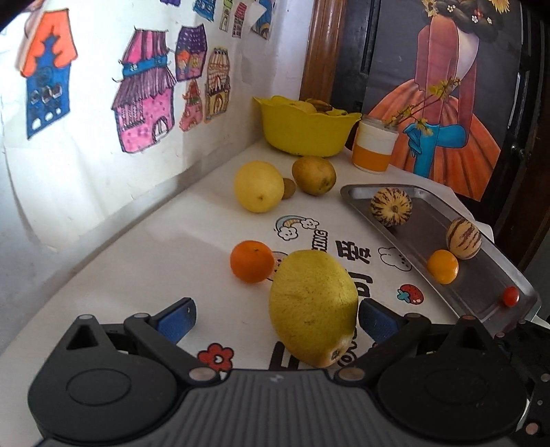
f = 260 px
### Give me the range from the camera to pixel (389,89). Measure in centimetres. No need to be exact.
64 centimetres

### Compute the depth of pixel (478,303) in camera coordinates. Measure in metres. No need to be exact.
0.20 metres

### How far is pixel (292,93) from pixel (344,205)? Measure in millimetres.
375 millimetres

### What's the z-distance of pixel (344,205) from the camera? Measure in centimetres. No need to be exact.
32 centimetres

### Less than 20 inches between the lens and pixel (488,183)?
no

